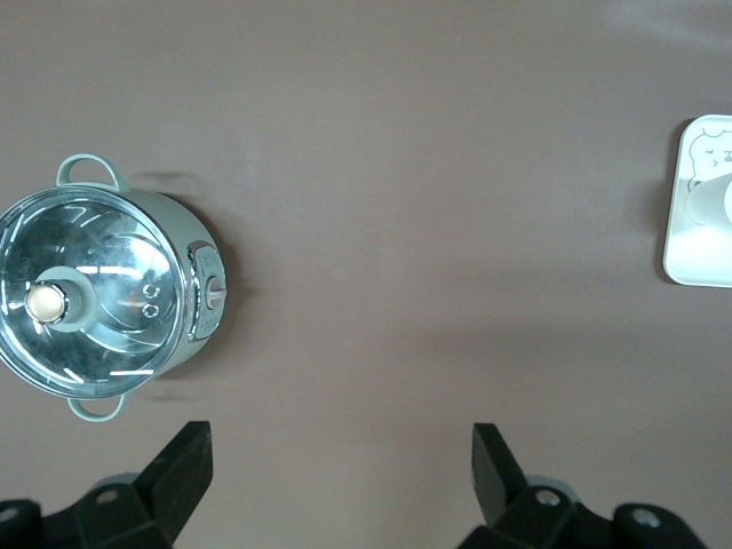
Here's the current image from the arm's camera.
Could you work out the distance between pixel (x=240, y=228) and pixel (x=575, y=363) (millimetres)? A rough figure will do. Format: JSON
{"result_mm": 501}
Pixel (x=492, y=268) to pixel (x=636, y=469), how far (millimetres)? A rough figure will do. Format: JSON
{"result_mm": 359}
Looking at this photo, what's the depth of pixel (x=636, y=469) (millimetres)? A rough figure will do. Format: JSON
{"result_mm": 628}
